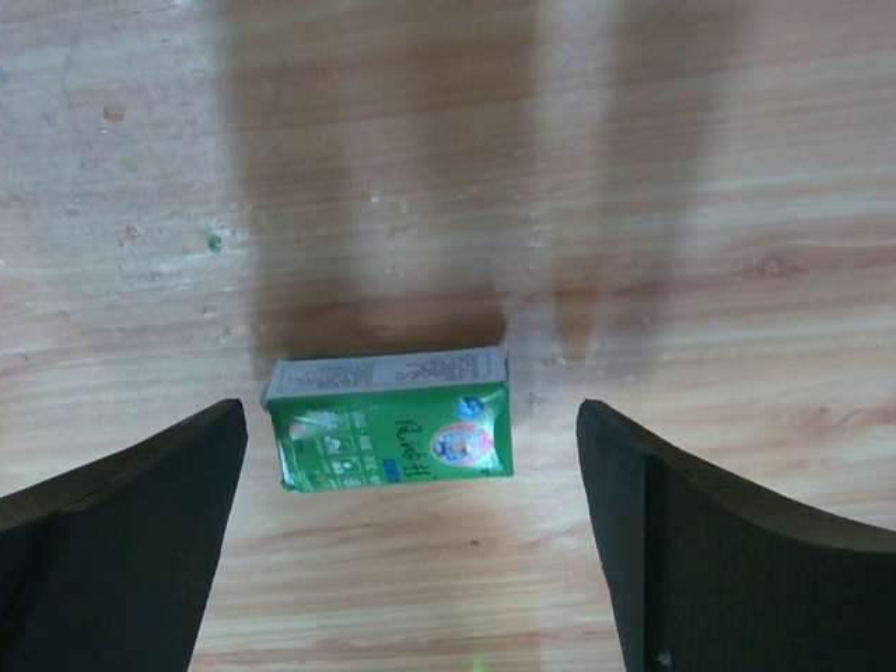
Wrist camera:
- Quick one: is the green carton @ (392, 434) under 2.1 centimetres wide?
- No
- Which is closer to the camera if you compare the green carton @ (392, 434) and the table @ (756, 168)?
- The table
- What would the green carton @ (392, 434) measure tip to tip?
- 5.5 centimetres
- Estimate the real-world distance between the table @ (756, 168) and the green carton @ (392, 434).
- 9.6 centimetres
